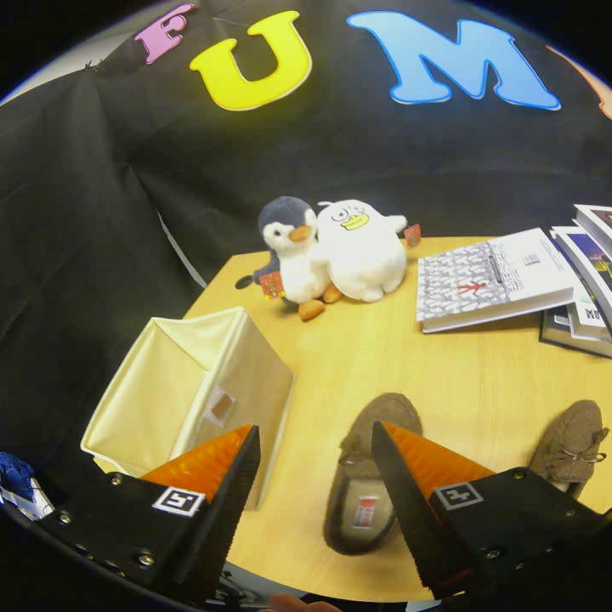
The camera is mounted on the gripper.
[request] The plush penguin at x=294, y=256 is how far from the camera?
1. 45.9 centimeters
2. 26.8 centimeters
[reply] 1. 45.9 centimeters
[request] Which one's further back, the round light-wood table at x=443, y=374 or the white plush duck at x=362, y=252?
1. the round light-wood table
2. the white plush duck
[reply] 2. the white plush duck
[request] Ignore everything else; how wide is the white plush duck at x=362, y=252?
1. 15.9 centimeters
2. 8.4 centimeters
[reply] 1. 15.9 centimeters
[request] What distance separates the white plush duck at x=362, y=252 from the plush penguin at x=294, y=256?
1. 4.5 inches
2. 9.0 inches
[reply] 1. 4.5 inches
